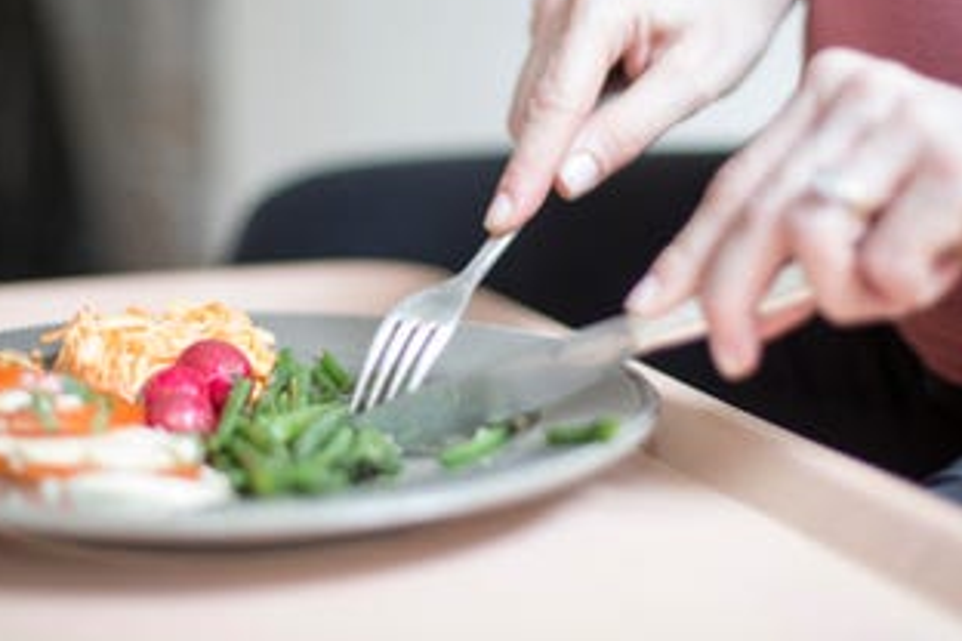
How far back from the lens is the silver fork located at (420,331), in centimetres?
77.2 centimetres
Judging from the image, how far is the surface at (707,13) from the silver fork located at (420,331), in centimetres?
19.6 centimetres
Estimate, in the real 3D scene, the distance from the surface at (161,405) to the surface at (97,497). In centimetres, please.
8.6 centimetres
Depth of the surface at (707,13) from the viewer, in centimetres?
91.1 centimetres
